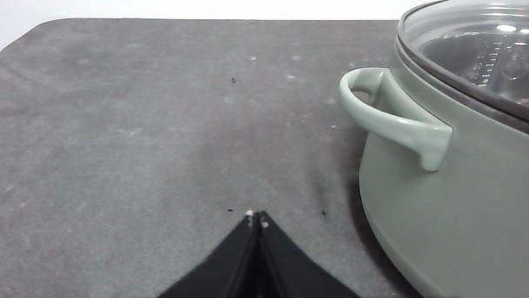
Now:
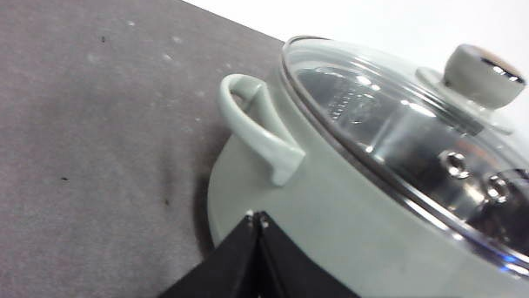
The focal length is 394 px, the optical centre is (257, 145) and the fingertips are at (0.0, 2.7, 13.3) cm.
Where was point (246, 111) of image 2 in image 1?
[375, 103]
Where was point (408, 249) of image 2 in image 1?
out of view
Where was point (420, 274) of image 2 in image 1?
out of view
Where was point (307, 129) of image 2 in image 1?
[448, 102]
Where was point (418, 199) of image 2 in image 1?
out of view
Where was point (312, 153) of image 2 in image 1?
[462, 127]
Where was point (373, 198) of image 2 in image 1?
out of view
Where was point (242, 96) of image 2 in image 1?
[365, 90]
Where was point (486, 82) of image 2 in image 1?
out of view
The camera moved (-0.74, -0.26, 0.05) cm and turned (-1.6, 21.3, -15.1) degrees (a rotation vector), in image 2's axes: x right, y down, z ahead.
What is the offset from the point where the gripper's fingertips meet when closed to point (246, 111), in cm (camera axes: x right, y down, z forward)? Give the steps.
In image 1: (375, 103)
Lens distortion: small, but the point shifts too little to triangulate reliably
Estimated depth ≈ 24.9 cm
Right of the camera = (x - centre x) · depth / focal length = (246 - 257) · 24.9 / 394 = -0.7 cm
Down from the camera = (y - centre y) · depth / focal length = (111 - 145) · 24.9 / 394 = -2.1 cm
From the fingertips = (right, down, depth) - fingertips = (-0.7, -2.1, 24.9) - (0.0, 2.7, 13.3) = (-0.7, -4.8, 11.6) cm
Would closing now pinch that exact spot? no
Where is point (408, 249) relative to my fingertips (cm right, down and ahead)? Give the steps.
In image 1: out of view, so can't triangulate
Estimated depth ≈ 17.7 cm
Right of the camera = (x - centre x) · depth / focal length = (408 - 257) · 17.7 / 394 = 6.8 cm
Down from the camera = (y - centre y) · depth / focal length = (249 - 145) · 17.7 / 394 = 4.7 cm
From the fingertips = (right, down, depth) - fingertips = (6.8, 4.7, 17.7) - (0.0, 2.7, 13.3) = (6.8, 2.0, 4.4) cm
Would closing now pinch that exact spot? no
